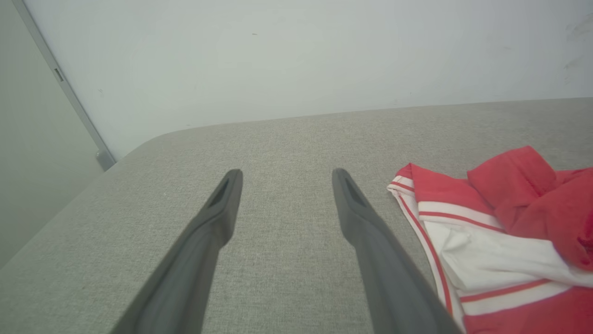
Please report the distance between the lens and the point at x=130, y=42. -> Approx. 0.608 m
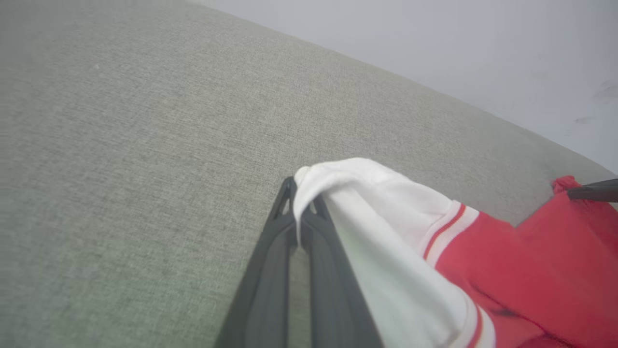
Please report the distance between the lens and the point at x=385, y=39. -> Approx. 0.530 m
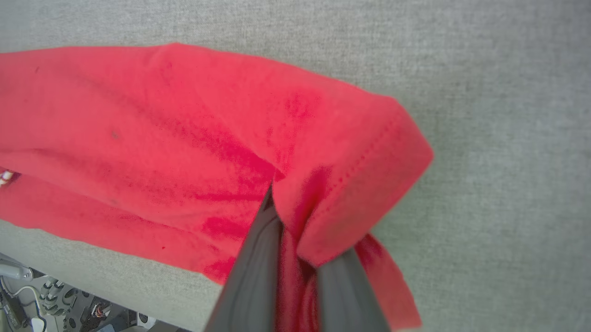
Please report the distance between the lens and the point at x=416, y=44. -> Approx. 0.102 m
